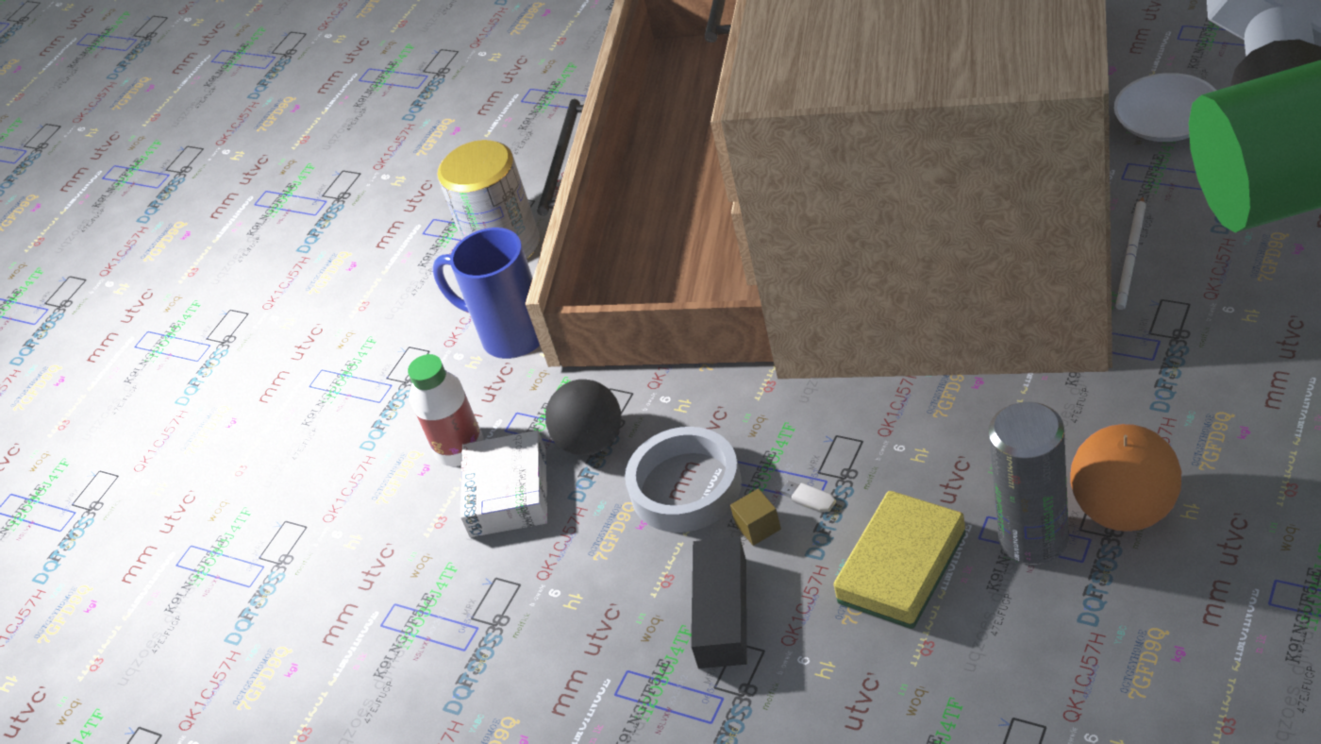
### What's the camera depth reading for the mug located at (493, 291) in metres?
1.50 m

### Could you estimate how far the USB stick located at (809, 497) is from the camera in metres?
1.37 m

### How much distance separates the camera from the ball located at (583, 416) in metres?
1.41 m

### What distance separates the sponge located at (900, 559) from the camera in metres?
1.28 m

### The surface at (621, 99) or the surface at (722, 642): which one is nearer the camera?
the surface at (722, 642)

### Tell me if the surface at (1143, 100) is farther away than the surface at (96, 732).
yes

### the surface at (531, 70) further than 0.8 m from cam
yes

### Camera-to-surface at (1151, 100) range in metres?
1.62 m

